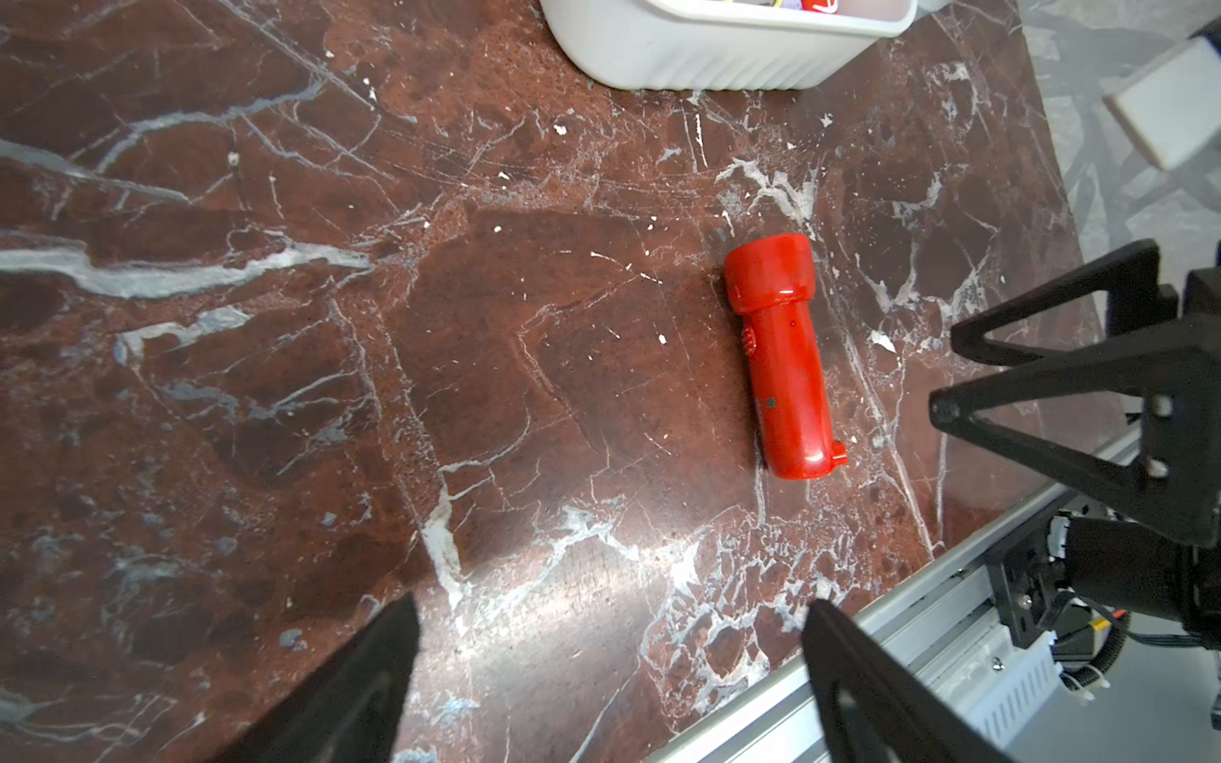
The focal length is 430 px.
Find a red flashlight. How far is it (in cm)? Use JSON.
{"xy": [769, 268], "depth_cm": 21.9}
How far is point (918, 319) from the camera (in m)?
0.334
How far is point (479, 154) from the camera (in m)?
0.200
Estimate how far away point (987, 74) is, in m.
0.444
